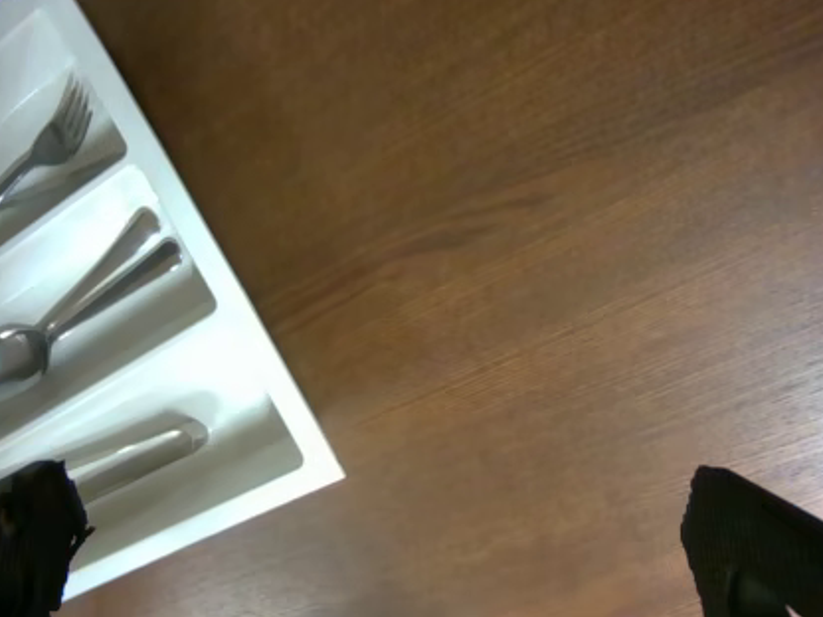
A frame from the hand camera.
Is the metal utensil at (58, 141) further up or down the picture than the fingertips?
The metal utensil at (58, 141) is further up in the picture.

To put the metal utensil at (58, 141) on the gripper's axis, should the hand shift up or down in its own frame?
Move the gripper down.

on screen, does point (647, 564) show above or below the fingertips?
Point (647, 564) appears below the fingertips in the picture.

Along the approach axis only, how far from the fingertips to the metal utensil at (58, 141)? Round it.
34 centimeters along the approach axis.

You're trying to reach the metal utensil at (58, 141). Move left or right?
It's left for the metal utensil at (58, 141).

